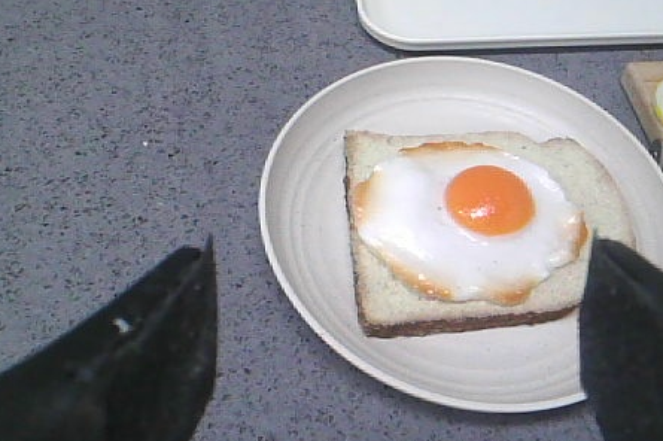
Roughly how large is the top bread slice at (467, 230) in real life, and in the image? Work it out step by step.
Actual size ≈ 13.3 cm
Edge pixels: (350, 234), (630, 226)
Apparent size = sqrt((630 - 350)^2 + (234 - 226)^2) = 280 px
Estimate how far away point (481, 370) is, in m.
0.306
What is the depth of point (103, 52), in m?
0.418
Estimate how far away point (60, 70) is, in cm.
40.5
